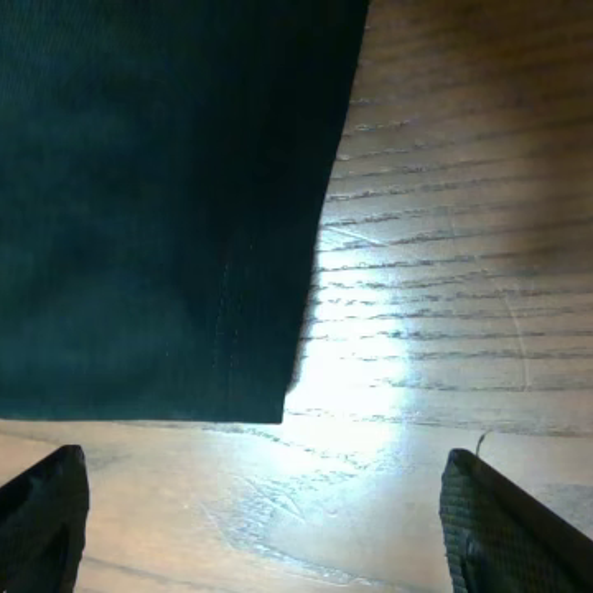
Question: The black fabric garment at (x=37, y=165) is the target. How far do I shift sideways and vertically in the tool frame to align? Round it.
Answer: 6 cm left, 4 cm up

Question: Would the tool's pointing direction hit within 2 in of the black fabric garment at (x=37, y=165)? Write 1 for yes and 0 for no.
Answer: 0

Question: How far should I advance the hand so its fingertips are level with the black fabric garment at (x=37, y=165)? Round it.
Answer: 7 cm

